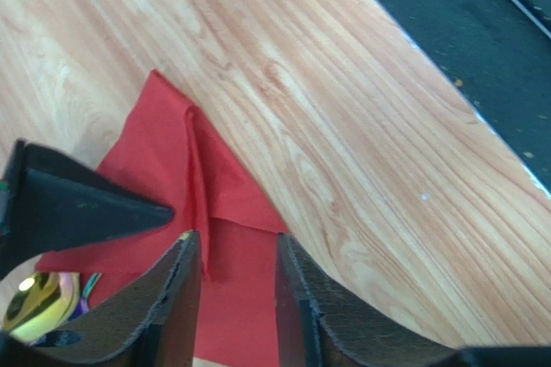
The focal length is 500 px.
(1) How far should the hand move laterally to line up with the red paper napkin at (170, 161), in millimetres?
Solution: My estimate is 40 mm left.
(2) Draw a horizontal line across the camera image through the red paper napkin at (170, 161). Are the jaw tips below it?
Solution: Yes.
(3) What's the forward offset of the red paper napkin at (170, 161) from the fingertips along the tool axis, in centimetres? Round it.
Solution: It's 11 cm.
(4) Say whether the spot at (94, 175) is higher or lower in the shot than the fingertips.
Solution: The spot at (94, 175) is higher in the shot.
